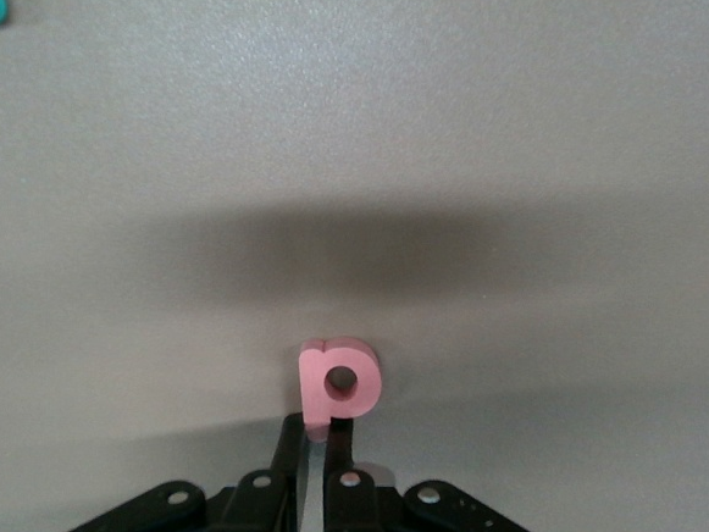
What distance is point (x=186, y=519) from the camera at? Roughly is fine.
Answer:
Approx. 10cm.
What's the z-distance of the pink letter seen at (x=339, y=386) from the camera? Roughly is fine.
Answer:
Approx. 15cm.
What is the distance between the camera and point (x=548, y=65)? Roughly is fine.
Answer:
Approx. 13cm.
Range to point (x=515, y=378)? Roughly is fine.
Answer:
Approx. 15cm.
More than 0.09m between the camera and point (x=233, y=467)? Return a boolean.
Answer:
True
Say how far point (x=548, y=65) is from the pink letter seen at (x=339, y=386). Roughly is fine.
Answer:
Approx. 11cm.
